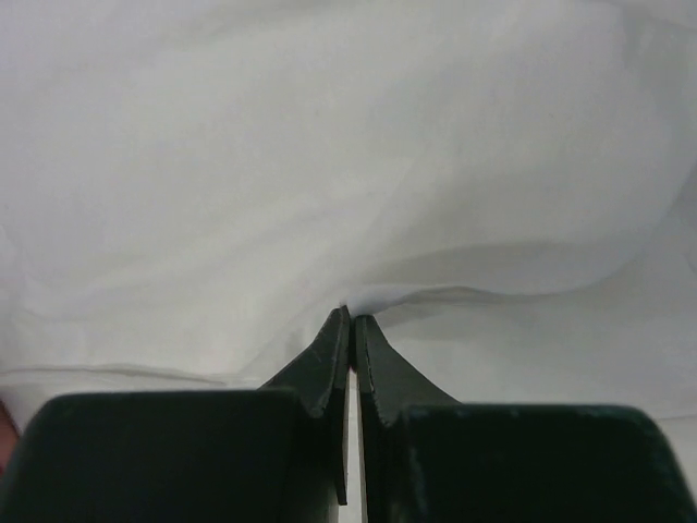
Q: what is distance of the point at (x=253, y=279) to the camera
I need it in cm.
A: Roughly 22.2 centimetres from the viewpoint.
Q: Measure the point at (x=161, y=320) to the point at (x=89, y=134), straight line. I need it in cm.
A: About 11.6 centimetres, straight-line.
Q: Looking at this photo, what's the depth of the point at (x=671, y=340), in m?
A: 0.145 metres from the camera.
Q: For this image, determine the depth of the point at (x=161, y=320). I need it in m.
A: Roughly 0.272 metres from the viewpoint.
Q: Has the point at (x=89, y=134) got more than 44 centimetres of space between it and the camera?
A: nope
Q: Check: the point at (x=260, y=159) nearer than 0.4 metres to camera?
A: yep
